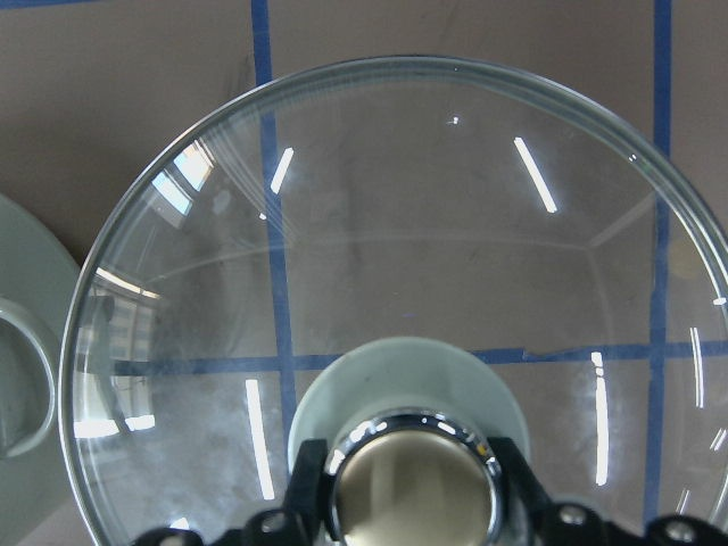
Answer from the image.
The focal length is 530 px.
- the point at (124,215) z-depth: 19.5 centimetres
- distance from camera to the point at (233,374): 31.3 centimetres
- the point at (139,297) z distance from camera: 22.7 centimetres
- depth of the point at (567,105): 18.8 centimetres
- the point at (436,336) or the point at (396,388) farther away: the point at (436,336)
- range to the point at (81,501): 19.5 centimetres
